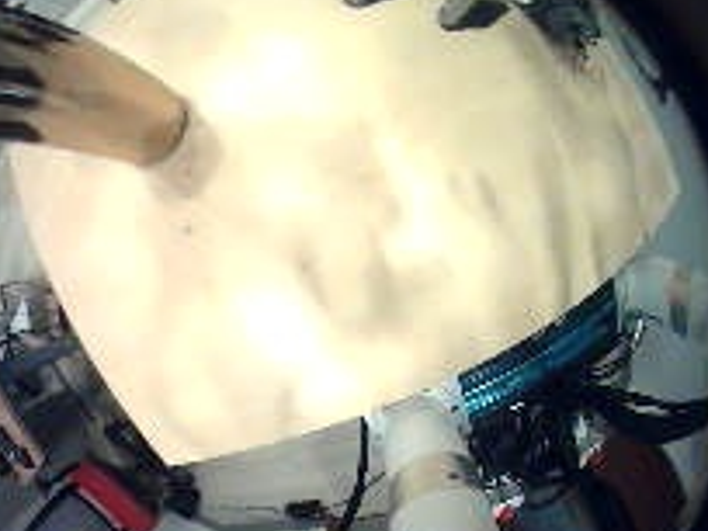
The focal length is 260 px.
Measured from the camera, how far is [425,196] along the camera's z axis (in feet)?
0.891

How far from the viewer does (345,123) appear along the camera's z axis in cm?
26.0

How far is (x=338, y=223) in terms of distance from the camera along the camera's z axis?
0.880ft

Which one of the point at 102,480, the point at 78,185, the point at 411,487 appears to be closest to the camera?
the point at 411,487

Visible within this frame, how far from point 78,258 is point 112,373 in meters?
0.198

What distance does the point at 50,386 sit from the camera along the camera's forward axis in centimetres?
95.7

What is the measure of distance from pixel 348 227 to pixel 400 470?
24.9 centimetres

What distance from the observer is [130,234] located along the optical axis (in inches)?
9.83

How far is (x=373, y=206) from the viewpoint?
26.9 centimetres

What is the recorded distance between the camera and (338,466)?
1.127 metres

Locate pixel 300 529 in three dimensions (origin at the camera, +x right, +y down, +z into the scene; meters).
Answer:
(-0.185, 1.601, 1.070)

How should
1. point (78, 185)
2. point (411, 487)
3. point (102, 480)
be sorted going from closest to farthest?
point (411, 487) → point (78, 185) → point (102, 480)

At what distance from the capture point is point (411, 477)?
198 millimetres

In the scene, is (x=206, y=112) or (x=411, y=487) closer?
(x=411, y=487)

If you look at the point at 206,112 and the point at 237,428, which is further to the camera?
the point at 237,428

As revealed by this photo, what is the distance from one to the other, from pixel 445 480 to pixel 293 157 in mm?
334

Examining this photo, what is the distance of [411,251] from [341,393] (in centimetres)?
17.7

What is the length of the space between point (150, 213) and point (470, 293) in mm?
375

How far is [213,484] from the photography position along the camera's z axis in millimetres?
1099

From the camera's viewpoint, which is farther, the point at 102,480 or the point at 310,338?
the point at 102,480

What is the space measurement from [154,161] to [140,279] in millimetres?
152

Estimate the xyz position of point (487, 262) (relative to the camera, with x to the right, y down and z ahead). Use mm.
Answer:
(143, -8, 281)

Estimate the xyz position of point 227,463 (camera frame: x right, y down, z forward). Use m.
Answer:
(-0.663, 1.148, 1.090)
